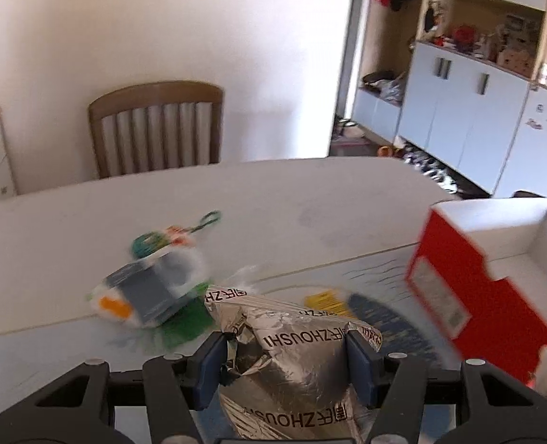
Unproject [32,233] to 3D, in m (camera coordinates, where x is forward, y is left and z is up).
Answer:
(0.434, 0.351, -0.009)

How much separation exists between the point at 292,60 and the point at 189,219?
3.303ft

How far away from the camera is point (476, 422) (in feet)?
0.185

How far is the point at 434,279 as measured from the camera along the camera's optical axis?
365mm

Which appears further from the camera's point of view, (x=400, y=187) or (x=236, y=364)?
(x=400, y=187)

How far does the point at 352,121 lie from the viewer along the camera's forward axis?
10.209 ft

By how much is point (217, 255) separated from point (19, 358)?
10.33 inches

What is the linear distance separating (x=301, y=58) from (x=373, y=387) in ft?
4.489

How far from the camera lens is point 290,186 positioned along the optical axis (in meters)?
0.593

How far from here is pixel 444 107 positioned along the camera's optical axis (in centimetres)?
222.4

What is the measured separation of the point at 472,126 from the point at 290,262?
85.64 inches

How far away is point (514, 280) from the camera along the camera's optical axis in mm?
434

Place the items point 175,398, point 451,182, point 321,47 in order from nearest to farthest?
point 175,398 → point 321,47 → point 451,182

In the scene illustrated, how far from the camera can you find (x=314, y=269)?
426 millimetres

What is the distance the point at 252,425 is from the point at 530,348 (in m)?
0.257

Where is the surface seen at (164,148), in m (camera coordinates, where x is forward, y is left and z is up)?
(1.193, 0.378, 0.260)

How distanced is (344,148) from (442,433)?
108.74 inches

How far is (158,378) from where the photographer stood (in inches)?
3.44

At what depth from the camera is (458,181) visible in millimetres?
2308

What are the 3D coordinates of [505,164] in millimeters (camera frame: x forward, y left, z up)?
(1859, -1427, 387)

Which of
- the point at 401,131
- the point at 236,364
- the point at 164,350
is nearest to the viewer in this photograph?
the point at 236,364

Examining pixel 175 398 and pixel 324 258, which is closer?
pixel 175 398

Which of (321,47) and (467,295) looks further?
(321,47)
